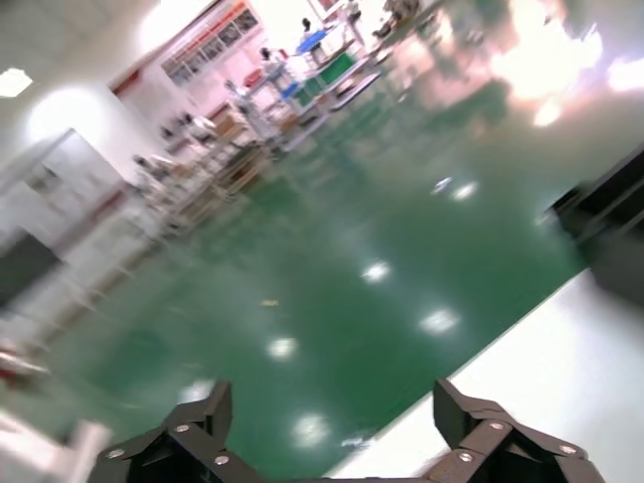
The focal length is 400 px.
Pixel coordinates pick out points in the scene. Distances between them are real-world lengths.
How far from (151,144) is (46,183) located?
5.276ft

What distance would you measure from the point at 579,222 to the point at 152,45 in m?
6.561

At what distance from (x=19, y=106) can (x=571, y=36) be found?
21.815ft

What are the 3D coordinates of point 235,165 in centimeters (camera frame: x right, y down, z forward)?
(-125.1, -111.2, 593.0)

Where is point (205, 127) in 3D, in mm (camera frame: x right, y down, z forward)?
(-1692, -1674, 5871)

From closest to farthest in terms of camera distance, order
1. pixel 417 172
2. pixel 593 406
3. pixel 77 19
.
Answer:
pixel 593 406
pixel 417 172
pixel 77 19

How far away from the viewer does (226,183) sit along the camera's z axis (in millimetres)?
6017

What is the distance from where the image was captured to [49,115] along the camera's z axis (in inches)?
220.75

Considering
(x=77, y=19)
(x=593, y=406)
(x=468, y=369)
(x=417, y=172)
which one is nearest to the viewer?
(x=593, y=406)

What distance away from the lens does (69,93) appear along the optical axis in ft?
18.400

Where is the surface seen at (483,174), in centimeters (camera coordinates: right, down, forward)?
(106.1, -42.1, 254.5)

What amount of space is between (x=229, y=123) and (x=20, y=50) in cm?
291.4

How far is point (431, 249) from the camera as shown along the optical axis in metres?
2.356

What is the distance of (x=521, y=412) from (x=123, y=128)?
6515mm

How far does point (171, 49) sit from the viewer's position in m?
5.685

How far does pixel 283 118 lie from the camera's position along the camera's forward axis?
600.9 centimetres

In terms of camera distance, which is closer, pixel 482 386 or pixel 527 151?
pixel 482 386

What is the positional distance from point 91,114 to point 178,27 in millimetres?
1805

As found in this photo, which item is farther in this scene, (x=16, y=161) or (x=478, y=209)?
(x=16, y=161)

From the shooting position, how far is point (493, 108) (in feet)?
10.175

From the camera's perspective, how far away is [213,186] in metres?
5.976

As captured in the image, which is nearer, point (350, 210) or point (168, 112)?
point (350, 210)

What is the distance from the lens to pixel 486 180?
2474 mm
